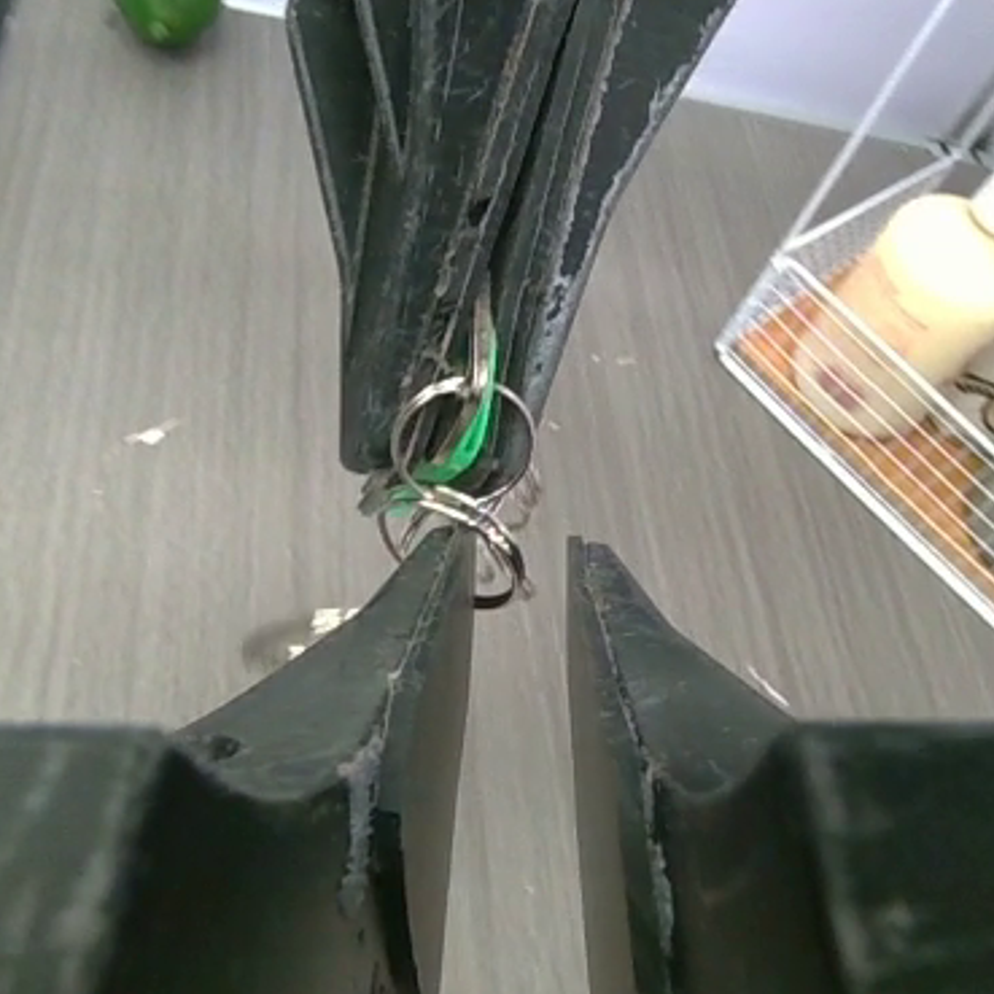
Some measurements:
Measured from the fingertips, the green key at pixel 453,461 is 0.9 in away.
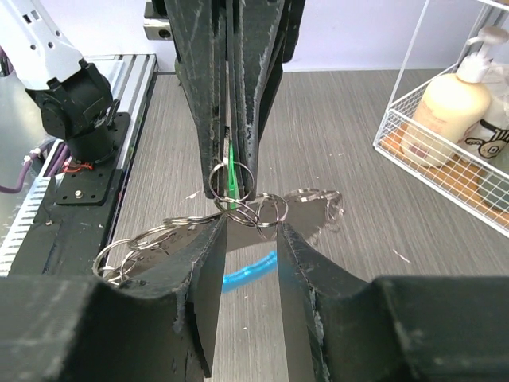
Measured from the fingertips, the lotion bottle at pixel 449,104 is 14.5 in away.
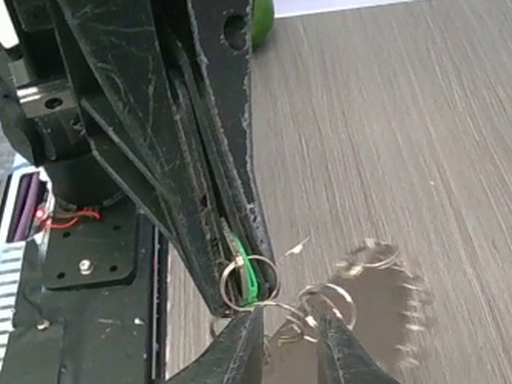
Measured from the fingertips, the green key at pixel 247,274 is 1.3 in away.
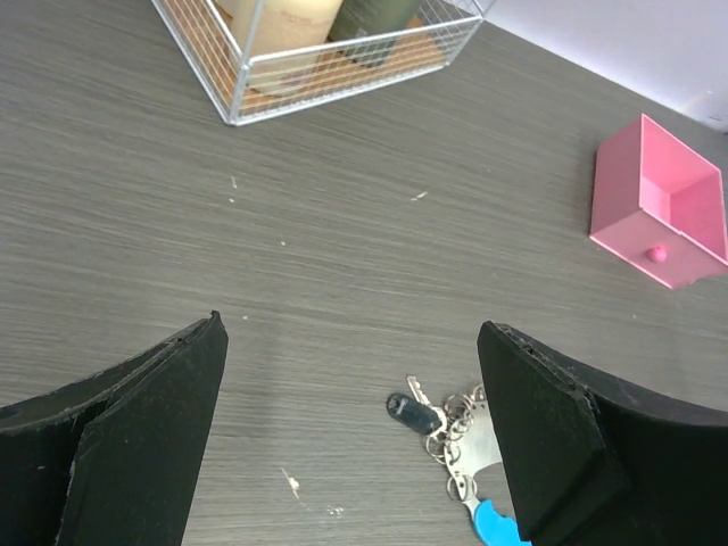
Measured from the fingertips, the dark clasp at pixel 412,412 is 9.6 in away.
